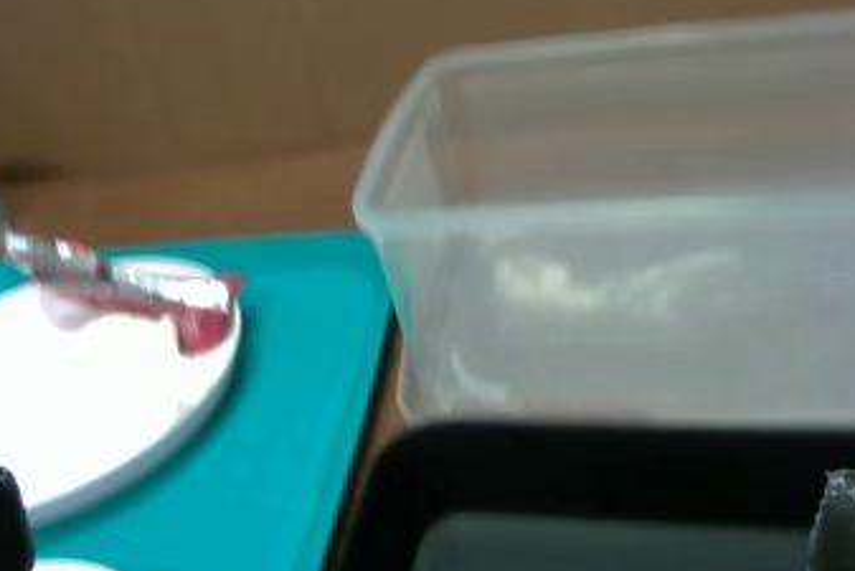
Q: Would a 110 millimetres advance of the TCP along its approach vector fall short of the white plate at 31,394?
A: Yes.
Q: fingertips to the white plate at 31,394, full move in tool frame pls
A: Left 195 millimetres; down 183 millimetres; forward 264 millimetres.
